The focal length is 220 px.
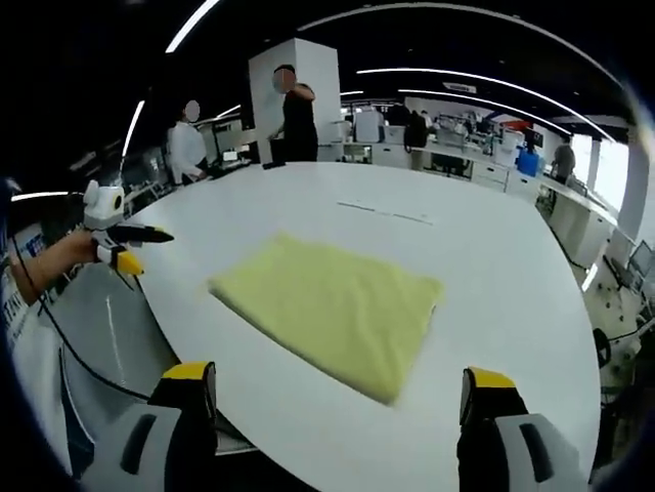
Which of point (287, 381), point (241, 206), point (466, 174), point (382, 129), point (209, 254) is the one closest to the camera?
point (287, 381)

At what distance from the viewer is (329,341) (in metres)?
0.267

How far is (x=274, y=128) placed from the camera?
258.0 cm

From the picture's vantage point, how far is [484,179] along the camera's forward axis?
5.729 ft

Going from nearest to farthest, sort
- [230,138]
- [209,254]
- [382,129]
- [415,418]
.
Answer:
[415,418]
[209,254]
[382,129]
[230,138]

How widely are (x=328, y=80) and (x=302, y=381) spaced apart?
3.685 meters

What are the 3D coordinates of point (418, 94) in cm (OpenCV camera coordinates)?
(232.6, -487.2, 438.3)

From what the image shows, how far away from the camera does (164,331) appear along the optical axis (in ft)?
0.912

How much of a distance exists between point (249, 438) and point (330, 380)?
0.117 metres

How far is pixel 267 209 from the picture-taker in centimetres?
65.8

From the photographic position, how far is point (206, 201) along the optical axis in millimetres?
867

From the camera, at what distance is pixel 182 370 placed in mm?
76

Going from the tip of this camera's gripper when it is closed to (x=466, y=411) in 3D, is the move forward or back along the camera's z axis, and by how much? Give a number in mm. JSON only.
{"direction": "back", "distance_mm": 63}

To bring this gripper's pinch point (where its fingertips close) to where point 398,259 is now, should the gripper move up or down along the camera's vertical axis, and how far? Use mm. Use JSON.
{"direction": "up", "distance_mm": 68}

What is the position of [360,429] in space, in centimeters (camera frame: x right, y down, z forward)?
(2.5, 16.6, 17.4)

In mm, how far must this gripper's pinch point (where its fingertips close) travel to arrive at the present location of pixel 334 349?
140

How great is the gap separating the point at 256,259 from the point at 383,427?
372 mm

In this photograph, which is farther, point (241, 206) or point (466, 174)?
point (466, 174)

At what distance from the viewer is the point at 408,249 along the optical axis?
16.74 inches

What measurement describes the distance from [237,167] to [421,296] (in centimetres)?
165.1

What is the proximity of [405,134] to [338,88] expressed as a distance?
1.720 metres

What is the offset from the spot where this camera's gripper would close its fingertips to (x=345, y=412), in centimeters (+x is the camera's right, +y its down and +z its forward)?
(-0.1, 9.8, 6.4)

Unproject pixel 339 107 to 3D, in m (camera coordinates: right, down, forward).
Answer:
(0.053, -2.571, 2.809)

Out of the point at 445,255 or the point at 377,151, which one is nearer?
the point at 445,255

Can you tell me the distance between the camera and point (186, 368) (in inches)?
3.12

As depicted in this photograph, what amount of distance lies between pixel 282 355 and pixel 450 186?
35.81 inches
